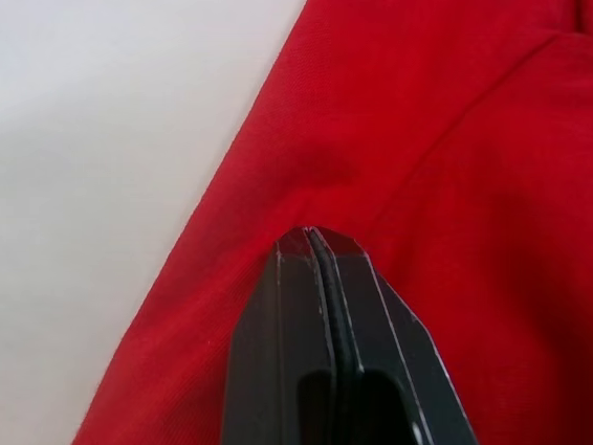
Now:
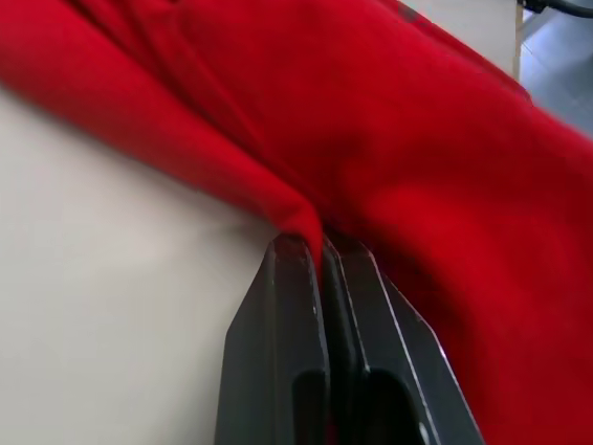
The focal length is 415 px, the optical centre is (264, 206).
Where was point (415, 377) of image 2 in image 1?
on the gripper
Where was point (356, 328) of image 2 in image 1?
on the gripper
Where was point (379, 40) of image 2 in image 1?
out of view
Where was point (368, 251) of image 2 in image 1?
on the gripper
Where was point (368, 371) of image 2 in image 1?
on the gripper
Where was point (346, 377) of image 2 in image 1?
on the gripper
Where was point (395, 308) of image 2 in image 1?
on the gripper
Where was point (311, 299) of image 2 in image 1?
on the gripper
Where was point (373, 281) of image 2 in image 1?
on the gripper
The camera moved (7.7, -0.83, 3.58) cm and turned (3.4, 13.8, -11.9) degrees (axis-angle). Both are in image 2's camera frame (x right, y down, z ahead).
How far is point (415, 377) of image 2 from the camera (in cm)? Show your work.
Same point in image 1: it moves with the camera, so can't triangulate
Depth ~ 5.7 cm
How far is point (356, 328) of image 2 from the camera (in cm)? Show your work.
Same point in image 1: it moves with the camera, so can't triangulate
Depth ~ 6.2 cm
